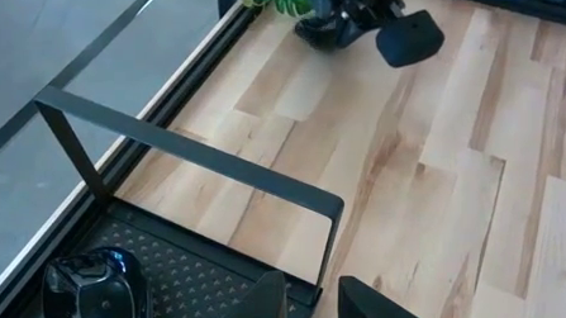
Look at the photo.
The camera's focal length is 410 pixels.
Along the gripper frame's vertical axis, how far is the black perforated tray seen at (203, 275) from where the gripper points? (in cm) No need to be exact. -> Shift 12 cm down.
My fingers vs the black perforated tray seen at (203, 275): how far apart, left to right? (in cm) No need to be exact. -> Roughly 8 cm to the left.
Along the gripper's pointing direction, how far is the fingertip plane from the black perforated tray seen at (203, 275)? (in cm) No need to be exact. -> Approx. 24 cm.
